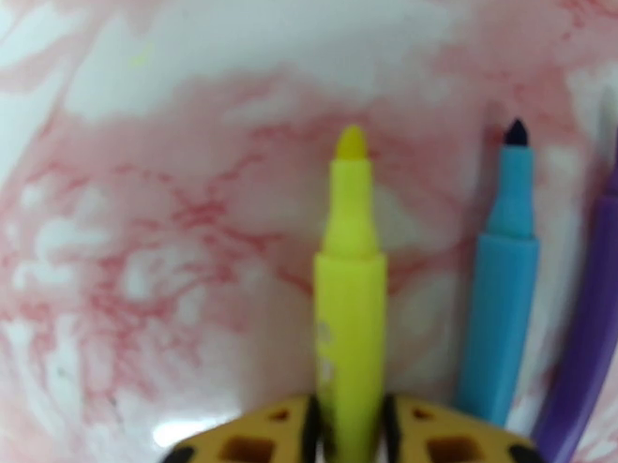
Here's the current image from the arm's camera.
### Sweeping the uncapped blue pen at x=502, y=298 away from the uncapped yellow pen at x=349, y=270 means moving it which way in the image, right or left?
right

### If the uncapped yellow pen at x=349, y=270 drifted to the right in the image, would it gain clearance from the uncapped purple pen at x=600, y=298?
no

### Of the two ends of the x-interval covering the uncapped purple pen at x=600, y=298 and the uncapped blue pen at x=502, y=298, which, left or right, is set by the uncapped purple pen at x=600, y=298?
right

